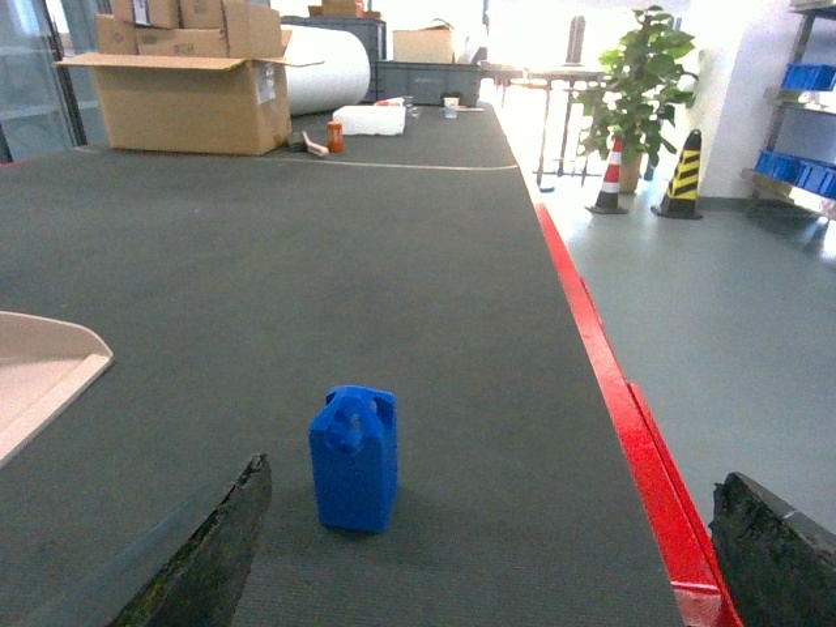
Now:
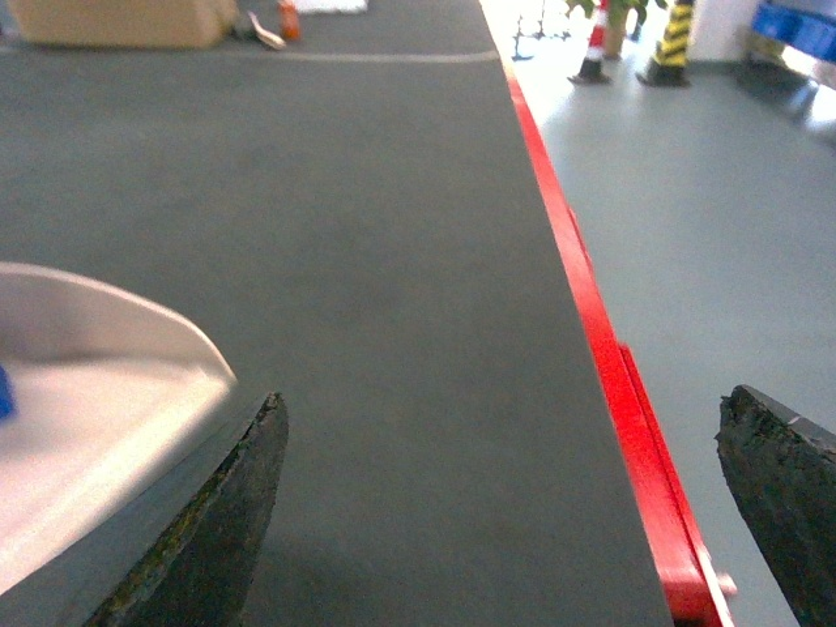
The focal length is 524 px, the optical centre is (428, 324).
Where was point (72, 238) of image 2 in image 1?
[122, 279]
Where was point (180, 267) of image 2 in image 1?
[216, 304]
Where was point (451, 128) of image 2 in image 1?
[473, 217]
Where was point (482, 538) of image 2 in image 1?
[485, 532]
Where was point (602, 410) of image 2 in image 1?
[611, 434]
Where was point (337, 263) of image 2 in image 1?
[360, 308]
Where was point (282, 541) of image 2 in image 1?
[283, 520]
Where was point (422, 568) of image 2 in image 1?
[422, 554]
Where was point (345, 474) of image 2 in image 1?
hidden
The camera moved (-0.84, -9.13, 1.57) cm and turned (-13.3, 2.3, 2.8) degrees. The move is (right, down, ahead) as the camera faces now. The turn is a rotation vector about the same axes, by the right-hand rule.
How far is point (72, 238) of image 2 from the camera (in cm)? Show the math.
Same point in image 1: (122, 279)
Lens distortion: small
Without the rotation = (122, 279) rotated by (13.3, -2.3, -2.8) degrees = (73, 166)
Shift in y = 166 - 238 = -72 px
Pixels from centre = 166 - 324 = -158 px
Depth = (focal length * move down - pixels from centre * move ahead) / shift = (524 * (-9.13) - (-158) * 1.57) / (-72) = (-4784.12 - (-248.06)) / (-72) = -4536.06 / (-72) = 63.0 cm
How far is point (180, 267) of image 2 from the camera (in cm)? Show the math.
Same point in image 1: (216, 304)
Lens distortion: small
Without the rotation = (216, 304) rotated by (13.3, -2.3, -2.8) degrees = (179, 189)
Shift in y = 189 - 267 = -78 px
Pixels from centre = 189 - 324 = -135 px
Depth = (focal length * move down - pixels from centre * move ahead) / shift = (524 * (-9.13) - (-135) * 1.57) / (-78) = (-4784.12 - (-211.95)) / (-78) = -4572.17 / (-78) = 58.6 cm
